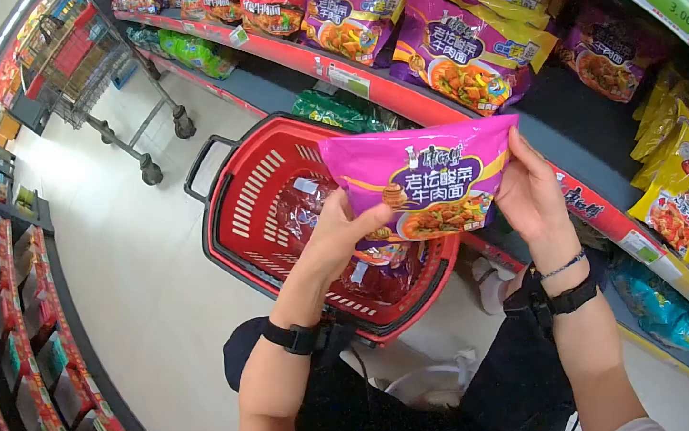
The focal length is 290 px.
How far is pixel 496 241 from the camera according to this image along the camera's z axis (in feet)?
1.897

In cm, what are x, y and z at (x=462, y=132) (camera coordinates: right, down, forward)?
(10.4, -7.3, 23.8)

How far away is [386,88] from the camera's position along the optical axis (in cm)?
39.4

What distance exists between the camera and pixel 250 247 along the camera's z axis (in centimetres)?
63.6

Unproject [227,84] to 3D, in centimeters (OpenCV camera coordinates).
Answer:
(-40.7, -43.3, 86.6)

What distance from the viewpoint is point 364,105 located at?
568 mm

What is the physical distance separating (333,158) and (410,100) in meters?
0.191

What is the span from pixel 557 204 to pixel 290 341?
320 millimetres

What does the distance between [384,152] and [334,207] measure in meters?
0.086

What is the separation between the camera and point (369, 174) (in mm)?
271

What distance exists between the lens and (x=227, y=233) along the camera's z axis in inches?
22.72

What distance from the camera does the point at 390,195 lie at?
10.88 inches

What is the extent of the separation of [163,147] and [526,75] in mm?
1297

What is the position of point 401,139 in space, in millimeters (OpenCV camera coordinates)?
(49, -66, 245)

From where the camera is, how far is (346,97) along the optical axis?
590 mm

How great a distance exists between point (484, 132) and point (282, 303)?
27.0cm

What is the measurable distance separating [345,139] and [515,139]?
0.165 meters

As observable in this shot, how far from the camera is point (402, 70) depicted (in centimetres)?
36.3
